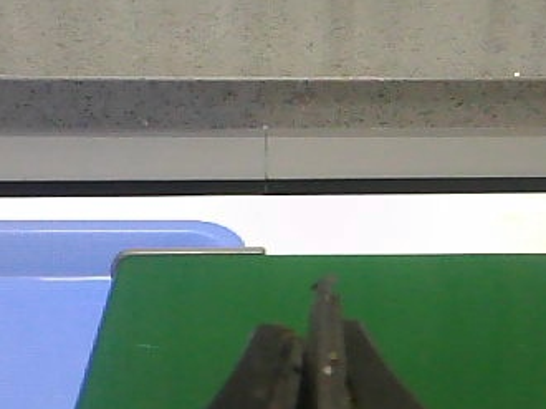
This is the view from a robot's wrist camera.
In terms of depth, which comes first from the camera: the surface at (313, 322) or the surface at (513, 394)? Reply in plain English.
The surface at (313, 322) is in front.

Which is farther out, the surface at (229, 45) or the spot at (518, 343)? Reply in plain English.
The surface at (229, 45).

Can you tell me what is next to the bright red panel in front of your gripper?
The panel is green, not red; a blue object is beside it.

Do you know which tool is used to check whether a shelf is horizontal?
A spirit level.

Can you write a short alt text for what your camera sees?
A dark, blurry gripper in front of colored flat surfaces, with a speckled grey slab behind them.

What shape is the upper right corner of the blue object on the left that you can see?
It is rounded, curving smoothly downward.

